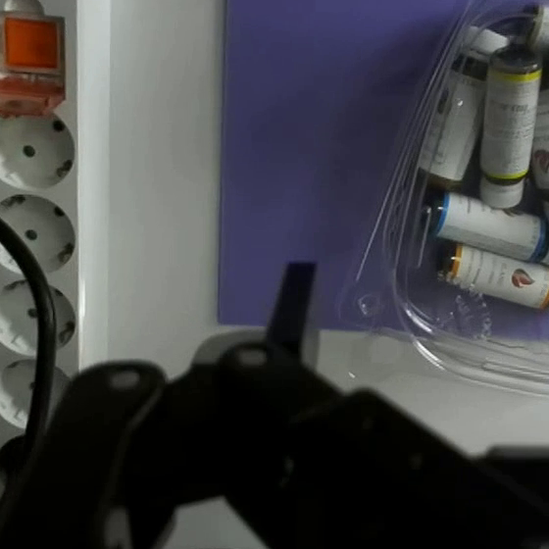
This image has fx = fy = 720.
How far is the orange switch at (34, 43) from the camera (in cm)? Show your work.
Physical size ≈ 2.2 cm
Edge pixels: (5, 43), (59, 43)
Size in pixels = 59 − 5 = 54 px
Depth = focal length × physical size ÷ size in pixels = 720 × 2.2 ÷ 54 = 29.3 cm
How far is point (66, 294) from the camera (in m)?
0.345
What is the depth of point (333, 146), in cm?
37.0
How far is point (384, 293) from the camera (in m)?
0.397
